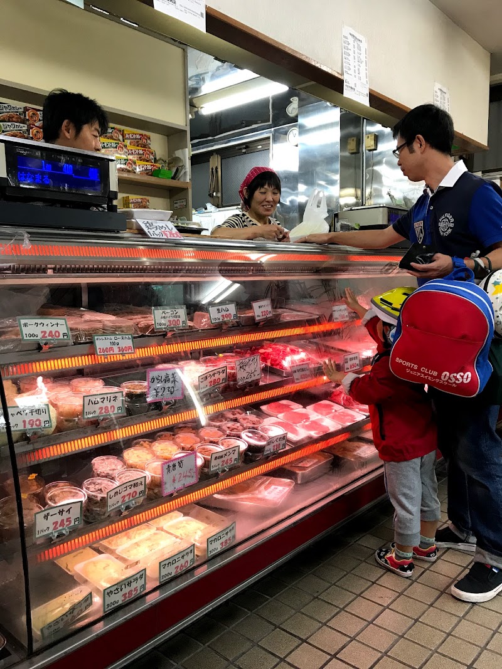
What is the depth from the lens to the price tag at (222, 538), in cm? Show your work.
Edges: (234, 522), (208, 557)
Physical span across the view ≈ 19.3 cm
Span in the image = √((234 − 208)² + (557 − 522)²) = 44 px
Focal length ≈ 500 px
Distance from the camera = focal length × physical span / span in the image = 500 × 19.3 / 44 = 219.3 cm
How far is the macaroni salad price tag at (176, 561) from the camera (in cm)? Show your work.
Edges: (193, 544), (159, 583)
Physical span across the view ≈ 20.9 cm
Span in the image = √((193 − 159)² + (583 − 544)²) = 52 px
Distance from the camera = focal length × physical span / span in the image = 500 × 20.9 / 52 = 201.0 cm
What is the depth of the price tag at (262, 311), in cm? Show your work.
Edges: (259, 300), (264, 320)
Physical span across the view ≈ 11.0 cm
Span in the image = √((264 − 259)² + (320 − 300)²) = 21 px
Distance from the camera = focal length × physical span / span in the image = 500 × 11.0 / 21 = 261.9 cm
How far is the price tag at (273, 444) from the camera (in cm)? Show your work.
Edges: (286, 433), (263, 456)
Physical span across the view ≈ 16.7 cm
Span in the image = √((286 − 263)² + (456 − 433)²) = 33 px
Distance from the camera = focal length × physical span / span in the image = 500 × 16.7 / 33 = 253.0 cm
